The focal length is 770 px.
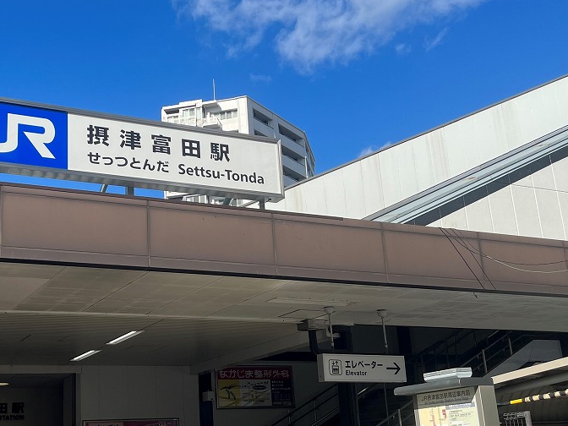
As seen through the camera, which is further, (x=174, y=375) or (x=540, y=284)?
(x=174, y=375)

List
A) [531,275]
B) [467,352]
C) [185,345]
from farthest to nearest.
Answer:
[467,352] > [185,345] > [531,275]

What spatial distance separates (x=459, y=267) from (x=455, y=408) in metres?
2.30

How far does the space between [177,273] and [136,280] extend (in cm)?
58

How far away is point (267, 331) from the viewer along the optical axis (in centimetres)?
1393

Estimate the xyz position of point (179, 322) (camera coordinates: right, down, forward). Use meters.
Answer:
(-1.66, 1.73, 12.12)

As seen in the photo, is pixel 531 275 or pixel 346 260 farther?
pixel 531 275

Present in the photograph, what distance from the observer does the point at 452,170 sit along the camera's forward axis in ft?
70.5

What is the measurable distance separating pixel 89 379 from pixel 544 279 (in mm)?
9824

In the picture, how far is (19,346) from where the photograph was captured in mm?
13900

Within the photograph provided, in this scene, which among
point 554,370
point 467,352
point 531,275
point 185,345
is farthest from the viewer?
point 467,352

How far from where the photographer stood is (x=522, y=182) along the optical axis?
59.1ft

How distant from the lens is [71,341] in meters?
13.5

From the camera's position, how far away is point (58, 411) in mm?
18576

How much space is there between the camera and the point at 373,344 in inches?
794

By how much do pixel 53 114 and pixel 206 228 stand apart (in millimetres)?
2659

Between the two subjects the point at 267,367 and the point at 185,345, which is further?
the point at 267,367

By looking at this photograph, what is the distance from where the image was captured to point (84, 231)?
796 cm

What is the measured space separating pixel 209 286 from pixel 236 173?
6.64ft

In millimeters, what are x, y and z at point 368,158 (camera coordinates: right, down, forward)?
(2300, -1509, 21818)

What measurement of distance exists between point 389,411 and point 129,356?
18.5ft

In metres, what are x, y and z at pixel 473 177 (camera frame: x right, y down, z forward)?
(4.36, -0.83, 18.49)

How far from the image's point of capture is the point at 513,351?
1711cm
